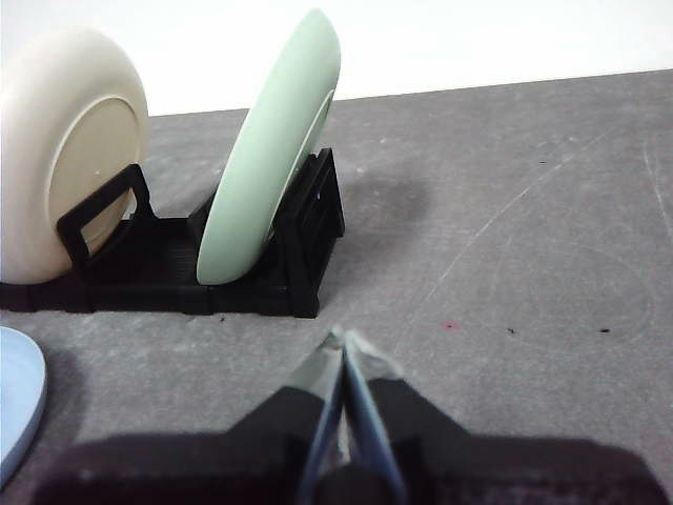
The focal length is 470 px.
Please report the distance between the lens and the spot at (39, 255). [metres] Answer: It's roughly 0.325m from the lens.
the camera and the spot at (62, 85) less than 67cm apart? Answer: Yes
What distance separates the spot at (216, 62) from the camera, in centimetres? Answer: Close to 75.4cm.
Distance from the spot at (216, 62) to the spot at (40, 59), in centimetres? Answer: Best guess: 50.7cm.
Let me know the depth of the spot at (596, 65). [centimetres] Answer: Depth: 66.5cm.
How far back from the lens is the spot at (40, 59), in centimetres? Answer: Looks like 28.2cm.
